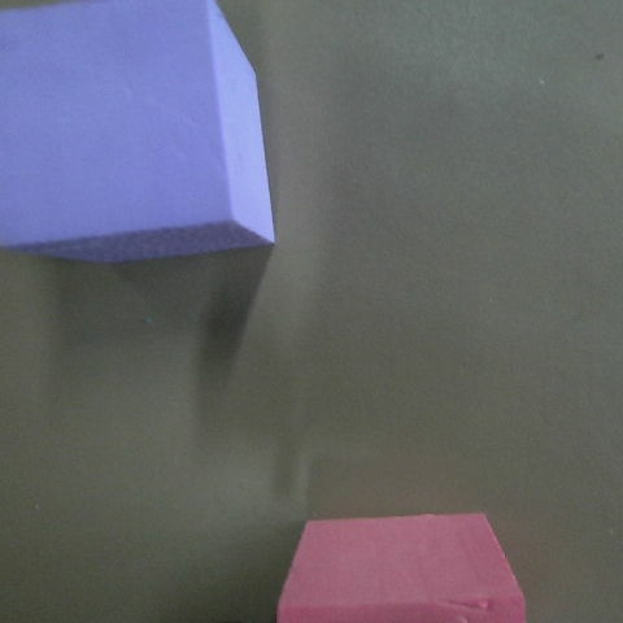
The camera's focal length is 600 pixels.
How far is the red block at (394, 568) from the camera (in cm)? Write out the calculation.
Real span ~ 6.3 cm
Opposite edges: (290, 568), (512, 568)
Span in pixels = 512 - 290 = 222 px
Distance from the camera = focal length * real span / span in pixels = 600 * 6.3 / 222 = 17.0 cm
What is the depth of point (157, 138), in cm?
14.7
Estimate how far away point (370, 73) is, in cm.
20.7
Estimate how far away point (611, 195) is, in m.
0.207
